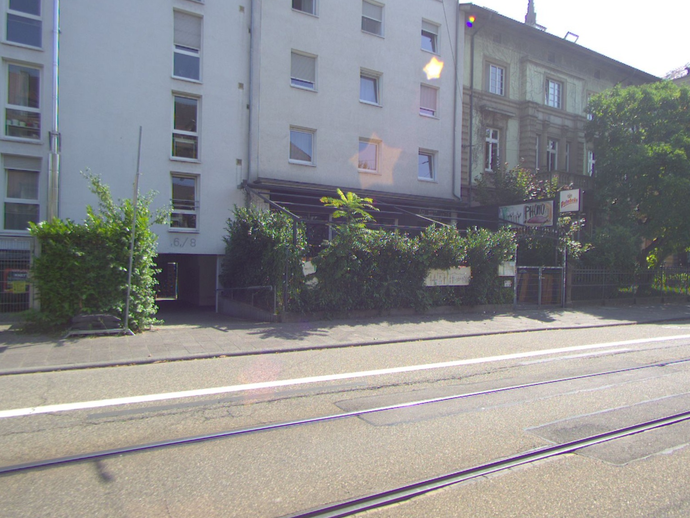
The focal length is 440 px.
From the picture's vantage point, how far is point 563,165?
25.7 meters

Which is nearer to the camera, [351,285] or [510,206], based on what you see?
[351,285]

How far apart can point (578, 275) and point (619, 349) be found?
1171cm

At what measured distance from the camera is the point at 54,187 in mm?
13392

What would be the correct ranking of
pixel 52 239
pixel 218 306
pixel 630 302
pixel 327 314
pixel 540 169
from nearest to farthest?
pixel 52 239
pixel 327 314
pixel 218 306
pixel 630 302
pixel 540 169

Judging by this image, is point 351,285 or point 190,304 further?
point 190,304

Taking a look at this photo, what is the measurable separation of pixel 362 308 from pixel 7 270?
8.99 metres

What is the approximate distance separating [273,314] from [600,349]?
708 cm

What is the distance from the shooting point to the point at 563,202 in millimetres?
16090

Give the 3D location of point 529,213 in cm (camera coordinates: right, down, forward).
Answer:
(724, -170, 1747)

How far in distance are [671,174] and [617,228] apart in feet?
8.81

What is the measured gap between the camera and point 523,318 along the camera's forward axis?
12746mm

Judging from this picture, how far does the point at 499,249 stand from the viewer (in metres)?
13.9

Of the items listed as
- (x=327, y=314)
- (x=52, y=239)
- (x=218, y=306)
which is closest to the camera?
(x=52, y=239)

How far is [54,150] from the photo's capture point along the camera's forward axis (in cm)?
1336

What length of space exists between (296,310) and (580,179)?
19.4 m

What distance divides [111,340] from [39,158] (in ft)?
26.8

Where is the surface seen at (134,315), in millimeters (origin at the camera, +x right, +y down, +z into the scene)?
(-4451, 1138, 9240)

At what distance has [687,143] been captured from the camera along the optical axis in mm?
17948

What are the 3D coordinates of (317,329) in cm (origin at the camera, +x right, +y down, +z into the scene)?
(-62, 153, 993)

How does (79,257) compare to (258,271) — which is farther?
(258,271)

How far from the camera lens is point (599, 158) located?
21069 mm

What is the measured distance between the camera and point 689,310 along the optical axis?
15816mm
